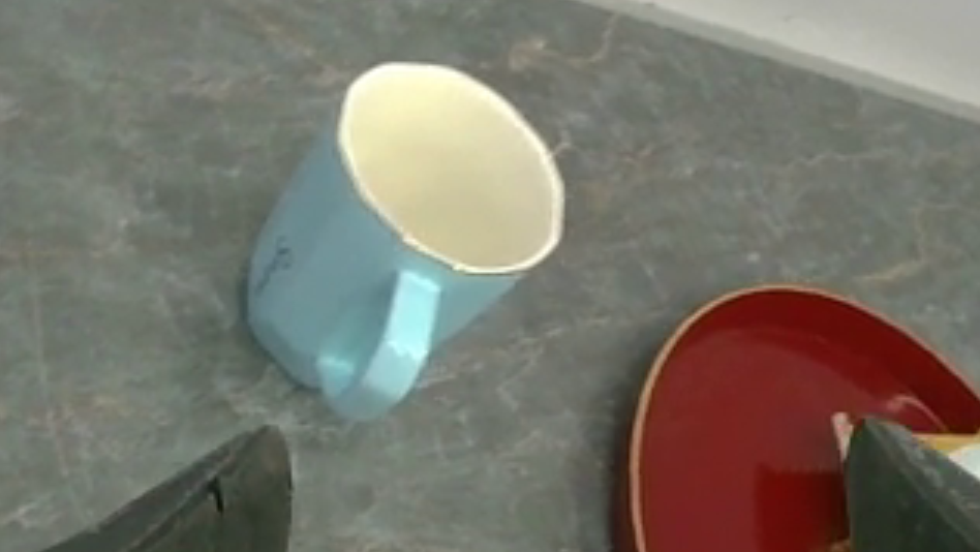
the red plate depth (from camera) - 54.7 cm
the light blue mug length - 12.4 cm
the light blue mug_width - 7.6 cm
